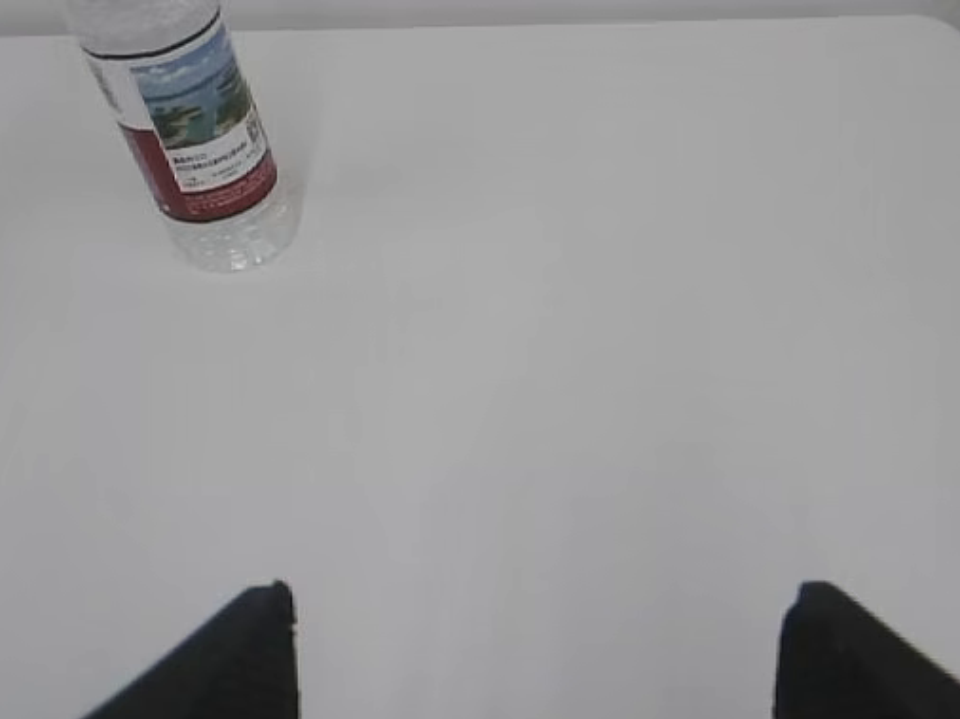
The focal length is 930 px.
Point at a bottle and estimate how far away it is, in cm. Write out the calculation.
Position in the image: (162, 57)
Endpoints: (132, 147), (248, 91)
Size in the image = √((248 − 132)² + (147 − 91)²) = 129 px
Physical size ≈ 5.9 cm
Depth = focal length × physical size ÷ size in the image = 930 × 5.9 ÷ 129 = 42.5 cm
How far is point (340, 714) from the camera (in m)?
0.34
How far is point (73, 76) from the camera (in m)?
0.61
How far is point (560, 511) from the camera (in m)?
0.39
